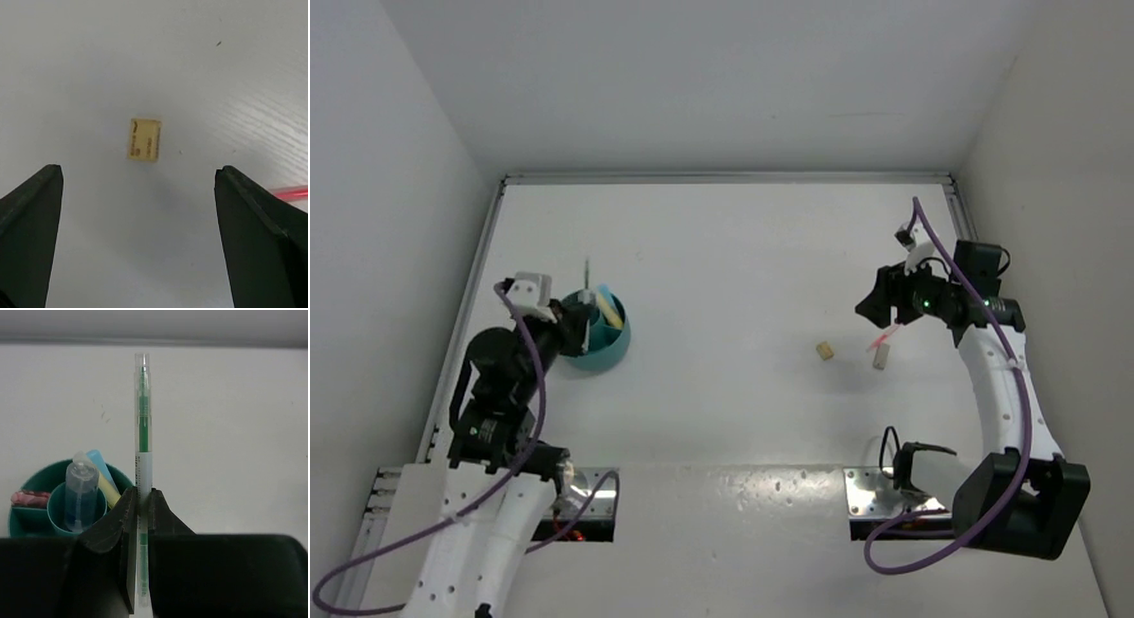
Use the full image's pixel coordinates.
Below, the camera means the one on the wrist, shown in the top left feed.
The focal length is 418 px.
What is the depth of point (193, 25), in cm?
33.2
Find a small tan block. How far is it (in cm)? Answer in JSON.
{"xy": [144, 139], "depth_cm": 32.2}
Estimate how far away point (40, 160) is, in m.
0.356
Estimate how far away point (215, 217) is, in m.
0.314
